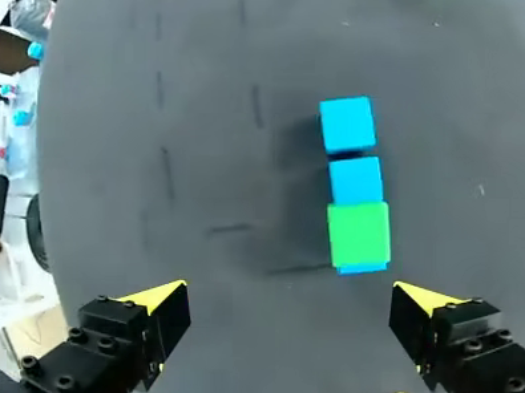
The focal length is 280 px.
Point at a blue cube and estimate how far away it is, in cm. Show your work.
Pixel: (347, 117)
Endpoints: (321, 128), (373, 121)
Span in pixels = √((373 − 321)² + (128 − 121)²) = 52 px
True span ≈ 3.1 cm
Distance from the camera = focal length × true span ÷ span in pixels = 280 × 3.1 ÷ 52 = 16.7 cm
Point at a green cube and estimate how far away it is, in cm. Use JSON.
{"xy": [359, 227], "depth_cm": 13.4}
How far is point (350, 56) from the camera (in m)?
0.19
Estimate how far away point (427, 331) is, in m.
0.07
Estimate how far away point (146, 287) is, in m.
0.22
